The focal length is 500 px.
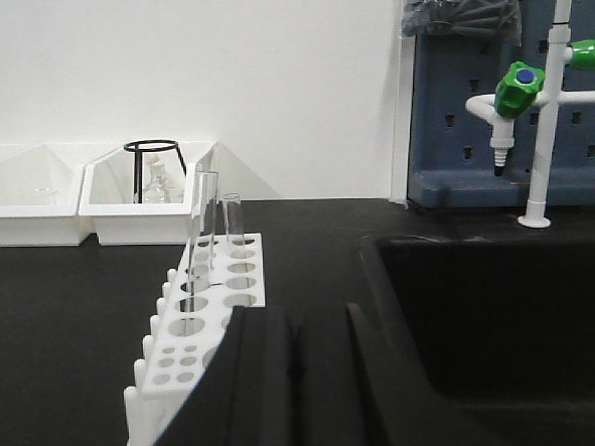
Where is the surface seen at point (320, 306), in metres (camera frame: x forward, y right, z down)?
(0.548, 0.025, 0.091)

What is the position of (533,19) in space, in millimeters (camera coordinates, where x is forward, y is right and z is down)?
(780, 366, -317)

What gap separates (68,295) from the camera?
58.1cm

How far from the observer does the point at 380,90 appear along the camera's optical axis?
85.2 cm

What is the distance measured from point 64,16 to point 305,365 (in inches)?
35.31

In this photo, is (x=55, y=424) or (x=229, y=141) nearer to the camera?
(x=55, y=424)

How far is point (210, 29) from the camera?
82.1 cm

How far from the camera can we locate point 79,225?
2.348ft

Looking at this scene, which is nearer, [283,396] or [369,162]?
[283,396]

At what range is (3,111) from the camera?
0.873m

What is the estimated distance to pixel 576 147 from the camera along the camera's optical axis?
0.854 m

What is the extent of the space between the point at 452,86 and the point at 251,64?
1.100ft

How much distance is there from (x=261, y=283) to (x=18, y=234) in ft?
1.633

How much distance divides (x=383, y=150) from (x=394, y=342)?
0.478 metres

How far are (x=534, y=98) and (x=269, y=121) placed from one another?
0.464m

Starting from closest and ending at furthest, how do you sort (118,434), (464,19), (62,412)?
1. (118,434)
2. (62,412)
3. (464,19)

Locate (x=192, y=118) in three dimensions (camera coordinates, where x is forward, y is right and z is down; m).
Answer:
(0.873, -0.184, -0.184)

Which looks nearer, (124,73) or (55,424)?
(55,424)

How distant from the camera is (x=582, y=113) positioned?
83.4cm

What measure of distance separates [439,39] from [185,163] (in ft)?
1.524

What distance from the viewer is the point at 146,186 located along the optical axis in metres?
0.767

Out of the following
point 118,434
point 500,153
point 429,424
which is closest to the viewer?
point 429,424

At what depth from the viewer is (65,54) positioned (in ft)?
2.749
